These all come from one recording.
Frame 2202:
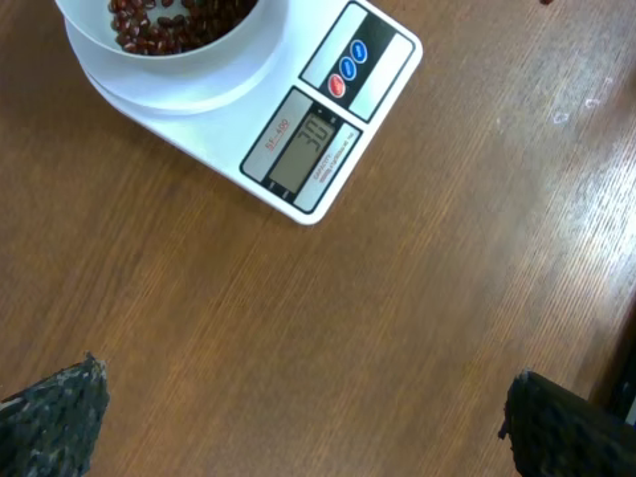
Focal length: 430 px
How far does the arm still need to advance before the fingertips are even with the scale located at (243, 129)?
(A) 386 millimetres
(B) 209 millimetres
B
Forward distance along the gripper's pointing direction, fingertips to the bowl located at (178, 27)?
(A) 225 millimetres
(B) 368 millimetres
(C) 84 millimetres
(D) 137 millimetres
A
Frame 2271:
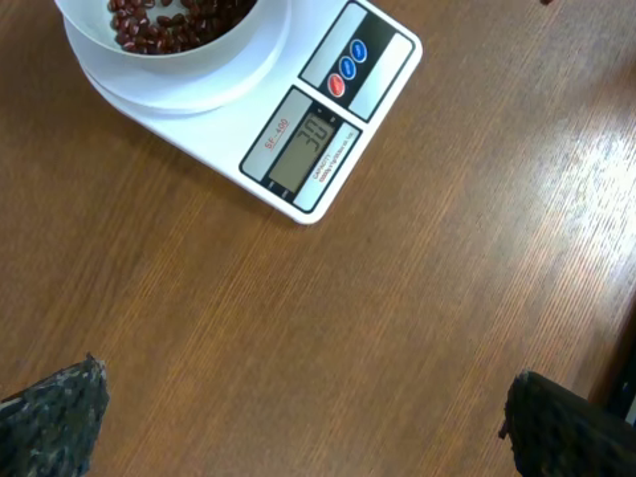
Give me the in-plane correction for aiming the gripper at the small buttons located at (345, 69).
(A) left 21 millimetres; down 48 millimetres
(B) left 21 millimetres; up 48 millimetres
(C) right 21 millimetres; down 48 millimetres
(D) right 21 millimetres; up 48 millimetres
D
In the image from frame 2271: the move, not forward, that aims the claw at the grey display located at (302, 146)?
Left 7 millimetres; up 3 millimetres
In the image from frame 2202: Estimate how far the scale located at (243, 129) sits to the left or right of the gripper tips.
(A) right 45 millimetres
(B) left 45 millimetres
B
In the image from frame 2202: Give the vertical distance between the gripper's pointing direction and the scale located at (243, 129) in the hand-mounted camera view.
Up 14 millimetres
